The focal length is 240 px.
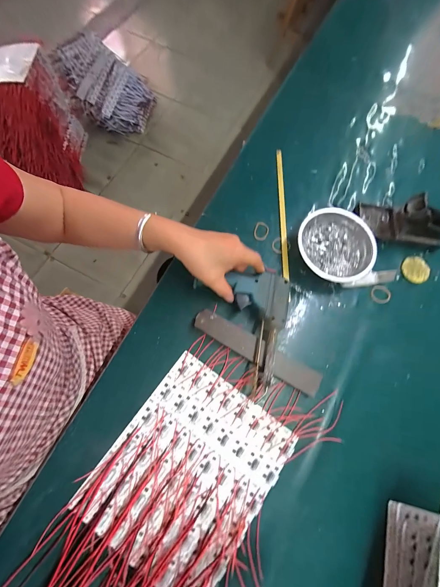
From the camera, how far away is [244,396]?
348 mm

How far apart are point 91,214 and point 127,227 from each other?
0.057m

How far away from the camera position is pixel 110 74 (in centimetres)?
151.1

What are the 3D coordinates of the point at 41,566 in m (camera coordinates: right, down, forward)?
(-0.214, 0.329, 0.275)

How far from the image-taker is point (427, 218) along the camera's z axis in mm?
384

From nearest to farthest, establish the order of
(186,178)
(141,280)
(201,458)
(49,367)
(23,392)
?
1. (23,392)
2. (49,367)
3. (201,458)
4. (141,280)
5. (186,178)

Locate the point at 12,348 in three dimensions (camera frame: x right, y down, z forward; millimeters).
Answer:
(-184, 50, 211)

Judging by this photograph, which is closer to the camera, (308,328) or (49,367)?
(49,367)

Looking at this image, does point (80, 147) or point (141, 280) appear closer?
point (141, 280)

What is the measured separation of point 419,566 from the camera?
0.883 feet

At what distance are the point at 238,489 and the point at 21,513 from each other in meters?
0.273

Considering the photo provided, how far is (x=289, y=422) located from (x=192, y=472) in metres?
0.148

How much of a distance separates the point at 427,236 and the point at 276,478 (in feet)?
1.506

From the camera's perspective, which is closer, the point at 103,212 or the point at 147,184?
the point at 103,212

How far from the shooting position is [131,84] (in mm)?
1501

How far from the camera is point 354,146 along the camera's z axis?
0.525 metres

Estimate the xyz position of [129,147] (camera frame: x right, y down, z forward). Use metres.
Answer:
(-0.560, -0.897, 1.530)

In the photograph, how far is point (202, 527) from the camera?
297 mm

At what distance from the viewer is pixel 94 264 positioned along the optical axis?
1.185 metres

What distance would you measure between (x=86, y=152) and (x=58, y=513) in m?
1.848

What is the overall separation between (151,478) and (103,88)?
6.271ft

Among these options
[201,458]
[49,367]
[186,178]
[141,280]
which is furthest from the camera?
[186,178]

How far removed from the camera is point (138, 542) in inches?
11.09
